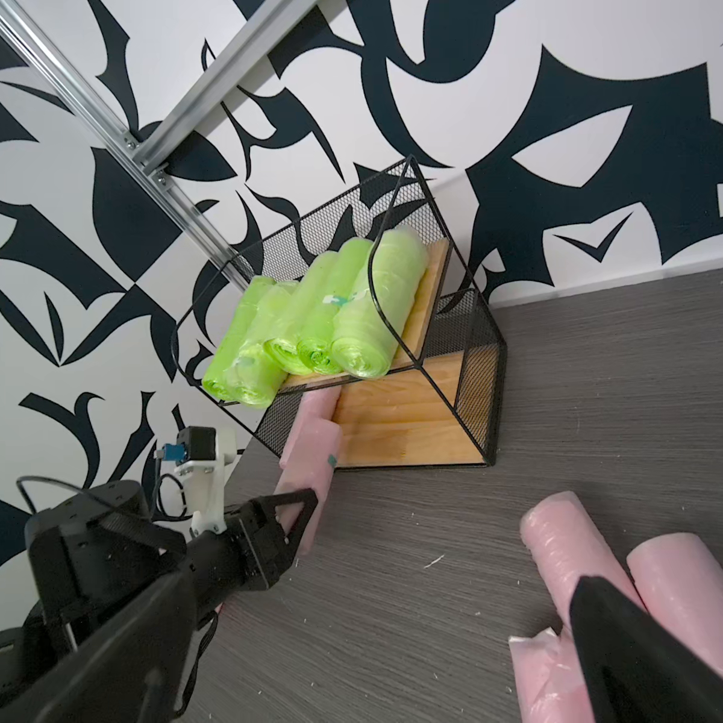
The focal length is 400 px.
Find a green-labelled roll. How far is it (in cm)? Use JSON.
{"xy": [316, 335], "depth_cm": 35.5}
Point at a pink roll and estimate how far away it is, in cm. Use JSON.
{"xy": [693, 600], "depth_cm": 24.0}
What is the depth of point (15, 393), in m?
0.54
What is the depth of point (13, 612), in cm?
52.5
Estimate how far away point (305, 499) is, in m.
0.41
